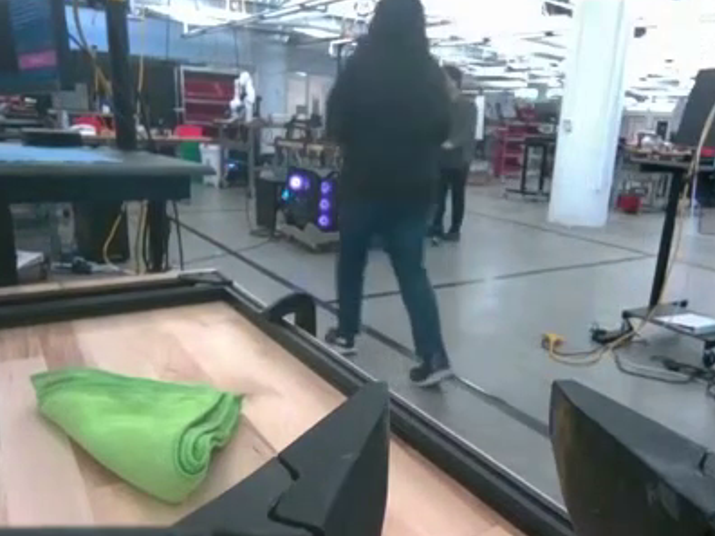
Prompt: Find the green cloth. Give the pixel, then the depth in cm.
Response: (143, 423), 43 centimeters

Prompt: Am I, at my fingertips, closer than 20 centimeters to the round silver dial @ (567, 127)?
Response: not visible

